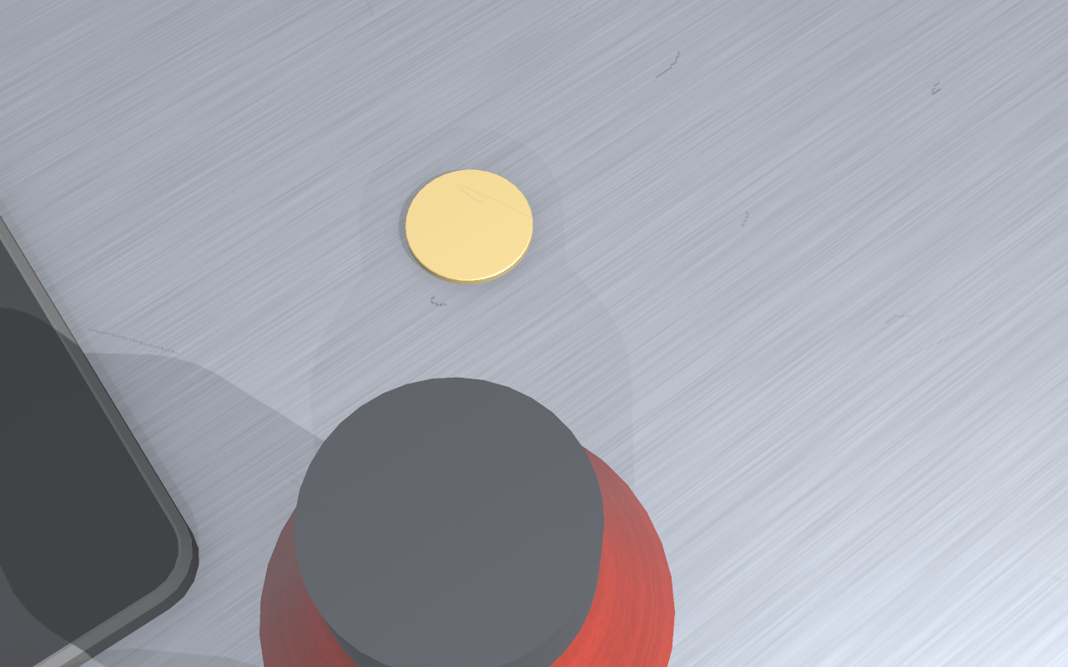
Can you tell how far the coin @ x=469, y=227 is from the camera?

27.0 cm

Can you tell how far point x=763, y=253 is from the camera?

26.9 cm

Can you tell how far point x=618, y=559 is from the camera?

15.2 cm

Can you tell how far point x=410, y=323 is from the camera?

26.3 cm

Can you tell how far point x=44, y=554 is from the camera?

23.6 cm

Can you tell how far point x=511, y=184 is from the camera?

27.4 cm

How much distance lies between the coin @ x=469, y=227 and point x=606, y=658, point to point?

13.6 cm

